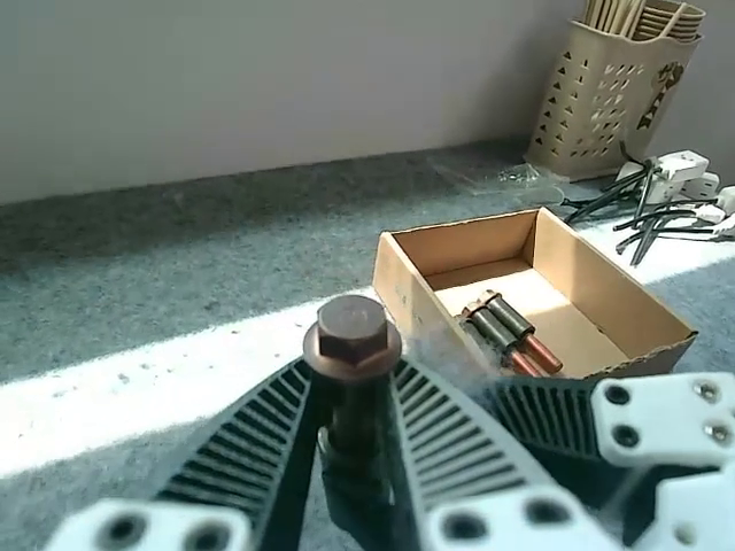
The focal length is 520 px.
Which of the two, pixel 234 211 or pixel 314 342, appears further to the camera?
pixel 234 211

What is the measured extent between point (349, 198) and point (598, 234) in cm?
23.9

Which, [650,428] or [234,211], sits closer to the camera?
[650,428]

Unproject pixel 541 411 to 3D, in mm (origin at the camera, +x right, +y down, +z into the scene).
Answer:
(41, 32, 123)

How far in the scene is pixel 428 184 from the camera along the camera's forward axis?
54.0 cm

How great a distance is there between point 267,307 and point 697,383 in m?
0.289

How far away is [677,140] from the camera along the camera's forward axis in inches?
30.10

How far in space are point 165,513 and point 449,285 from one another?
346mm

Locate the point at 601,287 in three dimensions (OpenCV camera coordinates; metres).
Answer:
(0.171, 0.008, 0.381)

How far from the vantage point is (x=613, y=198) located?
0.526 metres

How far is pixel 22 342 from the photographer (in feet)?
1.032

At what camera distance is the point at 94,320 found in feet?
1.099

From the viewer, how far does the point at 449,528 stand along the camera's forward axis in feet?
0.238

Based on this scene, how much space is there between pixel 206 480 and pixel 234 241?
1.155 ft

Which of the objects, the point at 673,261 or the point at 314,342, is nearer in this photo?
the point at 314,342

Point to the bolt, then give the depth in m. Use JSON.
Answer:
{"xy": [353, 335], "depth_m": 0.103}

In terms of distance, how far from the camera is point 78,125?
413 millimetres

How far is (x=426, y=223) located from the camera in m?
0.479
